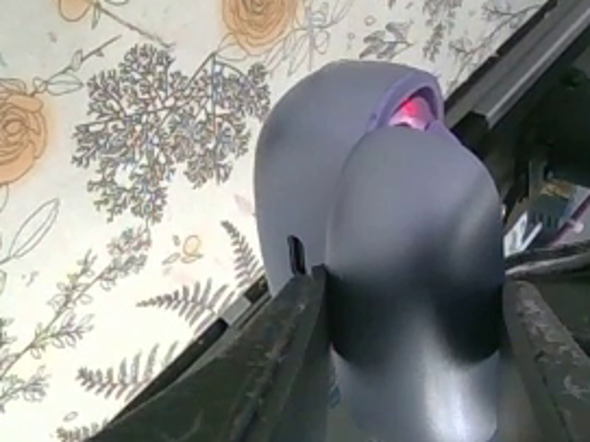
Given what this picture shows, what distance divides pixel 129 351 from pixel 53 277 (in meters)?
0.05

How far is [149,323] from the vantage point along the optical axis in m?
0.33

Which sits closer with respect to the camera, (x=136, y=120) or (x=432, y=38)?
(x=136, y=120)

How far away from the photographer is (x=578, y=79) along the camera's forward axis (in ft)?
1.74

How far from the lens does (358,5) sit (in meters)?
0.37

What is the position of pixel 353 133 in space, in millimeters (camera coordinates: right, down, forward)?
(9, -14, 145)

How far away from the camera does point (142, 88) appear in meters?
0.29

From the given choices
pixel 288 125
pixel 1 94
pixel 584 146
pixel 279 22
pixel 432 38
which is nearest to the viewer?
pixel 288 125

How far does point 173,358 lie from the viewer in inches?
13.72

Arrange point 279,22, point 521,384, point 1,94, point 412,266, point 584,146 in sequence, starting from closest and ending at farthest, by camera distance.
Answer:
1. point 521,384
2. point 412,266
3. point 1,94
4. point 279,22
5. point 584,146

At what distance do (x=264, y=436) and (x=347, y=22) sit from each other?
11.78 inches

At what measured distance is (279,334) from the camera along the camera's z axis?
0.12 meters

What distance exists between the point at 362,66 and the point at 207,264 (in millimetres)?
198

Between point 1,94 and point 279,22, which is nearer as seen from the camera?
point 1,94

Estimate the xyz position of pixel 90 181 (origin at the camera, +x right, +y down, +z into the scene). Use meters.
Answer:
(-0.060, -0.012, 0.291)

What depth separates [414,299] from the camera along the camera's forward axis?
0.439 ft

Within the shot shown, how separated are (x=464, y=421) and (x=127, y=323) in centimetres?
19.2

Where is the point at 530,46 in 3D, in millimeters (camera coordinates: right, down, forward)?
(132, -98, 509)

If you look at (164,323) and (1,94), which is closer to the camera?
(1,94)

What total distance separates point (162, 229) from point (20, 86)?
0.258ft

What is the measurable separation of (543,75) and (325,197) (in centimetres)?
40.0

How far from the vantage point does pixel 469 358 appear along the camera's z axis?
14.1cm

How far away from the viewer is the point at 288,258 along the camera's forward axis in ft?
0.52
